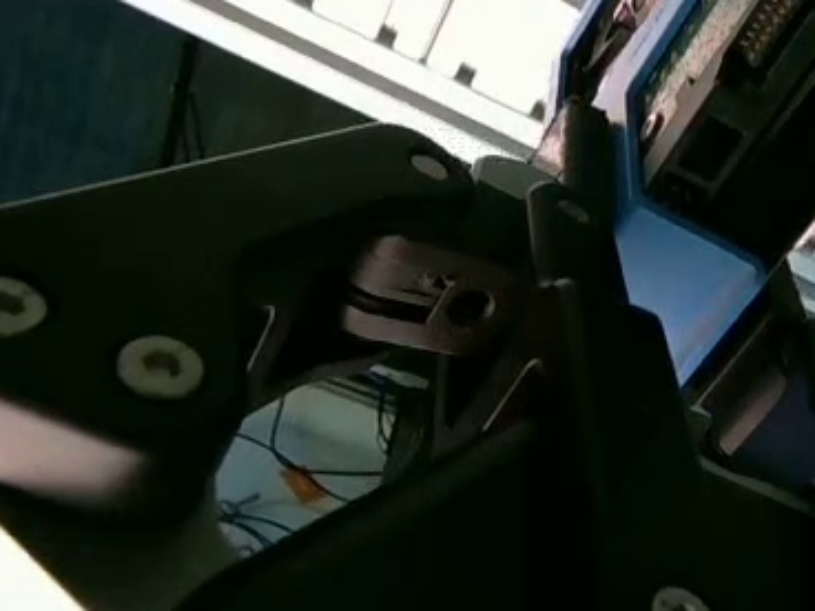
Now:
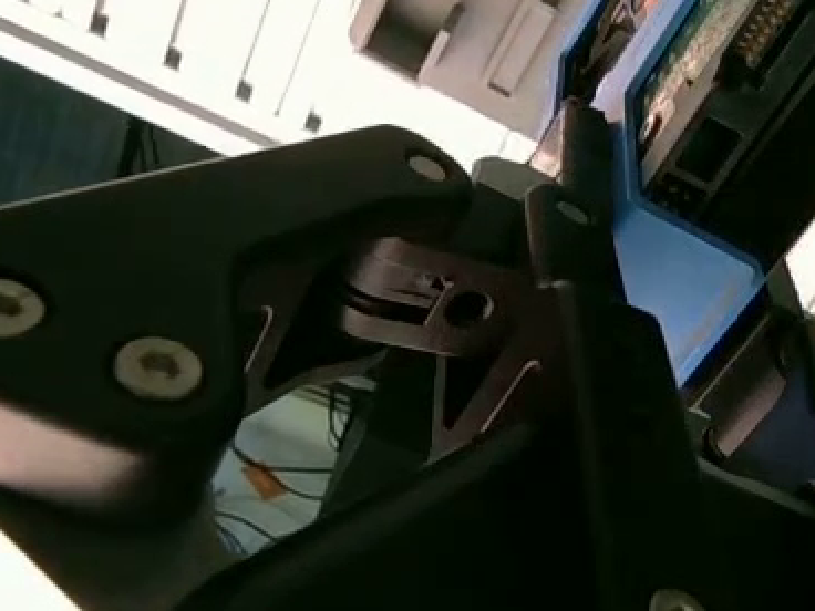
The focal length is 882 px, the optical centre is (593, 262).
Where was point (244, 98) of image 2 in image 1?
[386, 43]
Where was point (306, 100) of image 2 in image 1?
[459, 49]
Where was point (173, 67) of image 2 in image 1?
[305, 6]
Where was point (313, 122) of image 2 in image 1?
[465, 73]
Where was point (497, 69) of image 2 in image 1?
hidden
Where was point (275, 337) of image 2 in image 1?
on the gripper
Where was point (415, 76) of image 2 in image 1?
hidden
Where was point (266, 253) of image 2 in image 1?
on the gripper
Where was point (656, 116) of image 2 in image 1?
moved
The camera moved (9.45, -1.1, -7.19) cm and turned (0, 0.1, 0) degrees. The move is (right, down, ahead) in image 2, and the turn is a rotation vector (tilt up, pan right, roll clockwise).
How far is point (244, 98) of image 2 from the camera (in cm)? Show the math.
Same point in image 1: (386, 43)
Lens distortion: small
Without the rotation = (386, 43) rotated by (0, -0.1, 0) degrees = (384, 43)
Shift in x = 384 - 244 = 140 px
Pixels from centre = 384 - 593 = -209 px
Depth = (focal length * move right - pixels from centre * move ahead) / shift = (882 * 9.45 - (-209) * (-7.19)) / 140 = (8334.9 - 1502.71) / 140 = 6832.19 / 140 = 48.8 cm
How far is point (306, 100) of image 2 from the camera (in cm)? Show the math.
Same point in image 1: (459, 49)
Lens distortion: small
Without the rotation = (459, 49) rotated by (0, -0.1, 0) degrees = (457, 49)
Shift in x = 457 - 306 = 151 px
Pixels from centre = 457 - 593 = -136 px
Depth = (focal length * move right - pixels from centre * move ahead) / shift = (882 * 9.45 - (-136) * (-7.19)) / 151 = (8334.9 - 977.84) / 151 = 7357.06 / 151 = 48.7 cm
